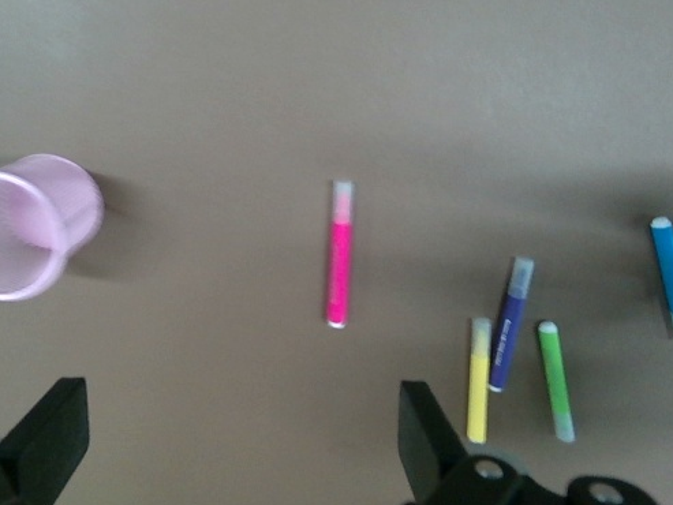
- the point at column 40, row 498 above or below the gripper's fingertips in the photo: Below.
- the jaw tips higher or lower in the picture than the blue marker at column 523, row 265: Lower.
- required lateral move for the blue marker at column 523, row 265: Right.
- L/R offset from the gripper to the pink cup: 21.3 cm to the left.
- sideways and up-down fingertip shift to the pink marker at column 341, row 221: 6.5 cm to the right; 2.9 cm up.
